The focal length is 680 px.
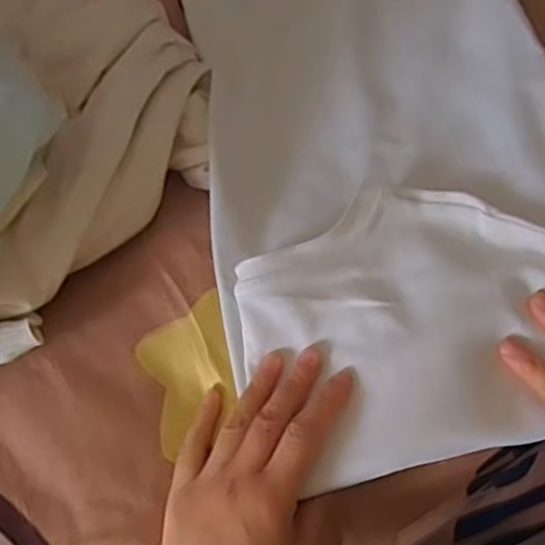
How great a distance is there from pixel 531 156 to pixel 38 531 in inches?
15.34

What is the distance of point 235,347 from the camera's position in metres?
0.43

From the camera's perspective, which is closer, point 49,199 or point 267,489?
point 267,489

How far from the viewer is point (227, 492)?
0.37m

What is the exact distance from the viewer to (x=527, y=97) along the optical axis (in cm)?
48.4

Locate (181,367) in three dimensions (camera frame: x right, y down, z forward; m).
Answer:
(-0.056, 0.060, 0.435)

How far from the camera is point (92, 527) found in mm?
388

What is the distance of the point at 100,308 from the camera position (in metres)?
0.46

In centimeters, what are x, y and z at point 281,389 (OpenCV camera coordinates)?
(0.5, 6.9, 40.2)

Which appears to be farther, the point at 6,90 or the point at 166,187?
the point at 166,187

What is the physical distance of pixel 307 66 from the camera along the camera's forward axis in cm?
54.9

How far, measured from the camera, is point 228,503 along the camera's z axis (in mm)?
363

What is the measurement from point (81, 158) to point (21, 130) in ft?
0.16

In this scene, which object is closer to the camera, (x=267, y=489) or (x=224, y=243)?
(x=267, y=489)

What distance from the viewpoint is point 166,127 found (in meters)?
0.49

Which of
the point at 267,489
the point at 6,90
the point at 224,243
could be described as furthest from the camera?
the point at 224,243

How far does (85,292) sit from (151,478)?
0.450ft

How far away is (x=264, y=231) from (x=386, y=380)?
0.14m

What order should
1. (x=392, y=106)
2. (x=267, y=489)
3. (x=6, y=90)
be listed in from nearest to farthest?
(x=267, y=489)
(x=6, y=90)
(x=392, y=106)

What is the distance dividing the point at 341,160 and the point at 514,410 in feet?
0.71

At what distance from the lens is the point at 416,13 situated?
557 mm

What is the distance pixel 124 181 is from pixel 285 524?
9.75 inches

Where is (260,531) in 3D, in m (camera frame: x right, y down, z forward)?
(-0.006, 0.136, 0.351)
